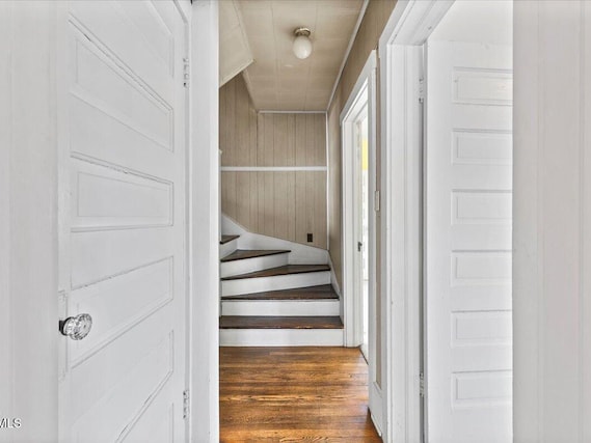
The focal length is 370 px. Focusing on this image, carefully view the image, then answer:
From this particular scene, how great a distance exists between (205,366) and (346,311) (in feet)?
5.64

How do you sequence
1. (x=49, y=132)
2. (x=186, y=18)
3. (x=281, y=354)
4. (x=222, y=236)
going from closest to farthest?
(x=49, y=132)
(x=186, y=18)
(x=281, y=354)
(x=222, y=236)

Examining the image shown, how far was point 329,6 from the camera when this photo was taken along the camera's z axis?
219 centimetres

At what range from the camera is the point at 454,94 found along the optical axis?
5.43 feet

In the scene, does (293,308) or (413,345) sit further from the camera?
(293,308)

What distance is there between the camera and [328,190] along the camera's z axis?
15.1 ft

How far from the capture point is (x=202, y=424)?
158 centimetres

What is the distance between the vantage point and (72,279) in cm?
76

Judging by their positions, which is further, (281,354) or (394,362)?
(281,354)

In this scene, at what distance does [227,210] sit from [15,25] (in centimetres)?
419

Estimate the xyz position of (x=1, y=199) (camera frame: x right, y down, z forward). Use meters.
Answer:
(-0.40, -0.03, 0.51)

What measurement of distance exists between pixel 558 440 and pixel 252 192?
427 centimetres

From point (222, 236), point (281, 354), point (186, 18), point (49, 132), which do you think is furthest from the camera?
point (222, 236)

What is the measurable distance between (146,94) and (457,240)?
1367 mm

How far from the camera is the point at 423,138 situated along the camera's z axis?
1.70m

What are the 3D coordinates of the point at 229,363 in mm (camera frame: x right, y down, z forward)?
(-488, 1046, 2756)

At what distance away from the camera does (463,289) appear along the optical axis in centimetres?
167

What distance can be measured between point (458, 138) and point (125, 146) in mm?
1362

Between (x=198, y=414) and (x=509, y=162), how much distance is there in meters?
1.77

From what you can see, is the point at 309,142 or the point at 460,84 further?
the point at 309,142

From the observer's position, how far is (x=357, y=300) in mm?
3088

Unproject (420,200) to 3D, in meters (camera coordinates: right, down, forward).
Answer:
(0.57, -0.10, 1.72)

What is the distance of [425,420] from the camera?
1.68 m
